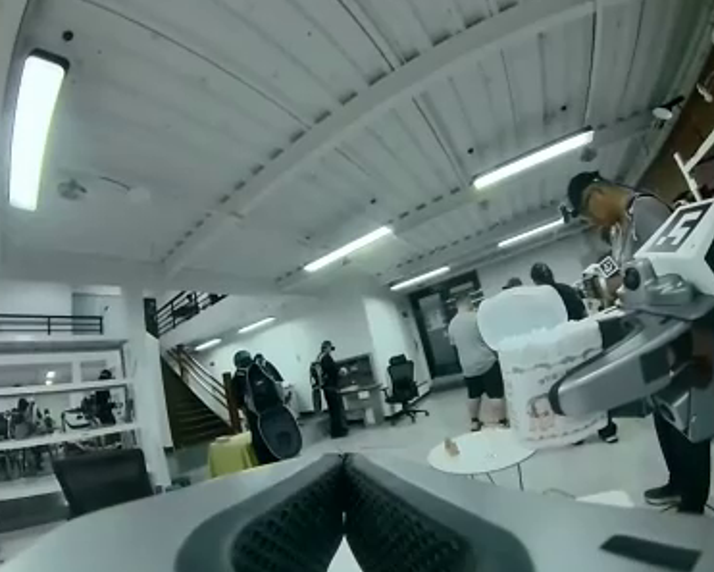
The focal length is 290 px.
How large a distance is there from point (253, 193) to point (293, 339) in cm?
392.3

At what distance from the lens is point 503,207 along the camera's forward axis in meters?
4.587

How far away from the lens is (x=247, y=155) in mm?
2320

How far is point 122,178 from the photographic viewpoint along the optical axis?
2001 mm

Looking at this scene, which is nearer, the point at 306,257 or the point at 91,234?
the point at 91,234

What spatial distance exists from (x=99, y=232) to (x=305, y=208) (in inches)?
91.65

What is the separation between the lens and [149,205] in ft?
8.012

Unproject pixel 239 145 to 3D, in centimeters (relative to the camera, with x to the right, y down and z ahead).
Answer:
(-94.3, -116.5, 218.5)

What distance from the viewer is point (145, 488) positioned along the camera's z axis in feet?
3.887

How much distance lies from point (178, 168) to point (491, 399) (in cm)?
426.0

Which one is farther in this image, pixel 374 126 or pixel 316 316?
pixel 316 316

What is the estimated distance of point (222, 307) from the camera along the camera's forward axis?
585.6 cm

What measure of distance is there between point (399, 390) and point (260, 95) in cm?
511.5

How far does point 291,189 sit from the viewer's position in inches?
116.85

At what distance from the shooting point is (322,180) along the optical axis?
296.3cm

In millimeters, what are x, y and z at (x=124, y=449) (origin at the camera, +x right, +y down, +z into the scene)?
(-1262, 871, 1169)

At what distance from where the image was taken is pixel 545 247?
5.154 metres

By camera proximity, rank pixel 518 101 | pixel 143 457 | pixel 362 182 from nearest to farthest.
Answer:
pixel 143 457, pixel 518 101, pixel 362 182

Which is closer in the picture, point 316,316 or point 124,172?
point 124,172

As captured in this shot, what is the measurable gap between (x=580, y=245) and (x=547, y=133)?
3.018 m

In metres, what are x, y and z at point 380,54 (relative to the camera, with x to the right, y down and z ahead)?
(0.171, -1.581, 1.736)

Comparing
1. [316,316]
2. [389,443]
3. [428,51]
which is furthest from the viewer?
[316,316]

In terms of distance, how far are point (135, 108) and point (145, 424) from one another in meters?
3.067
